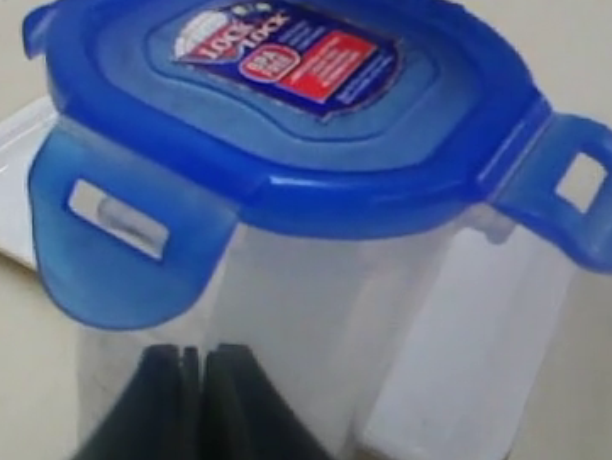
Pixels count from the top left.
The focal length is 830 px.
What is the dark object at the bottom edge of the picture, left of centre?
It appears to be the gripper, seen as dark, blurred fingers.
the depth at the spot at column 280, row 90? Roughly is fine.
The spot at column 280, row 90 sits about 14 cm away.
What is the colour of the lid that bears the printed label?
The lid is blue.
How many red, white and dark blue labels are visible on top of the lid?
There is one such label on the lid.
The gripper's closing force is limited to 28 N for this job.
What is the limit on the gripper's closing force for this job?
The closing force is limited to 28 N.
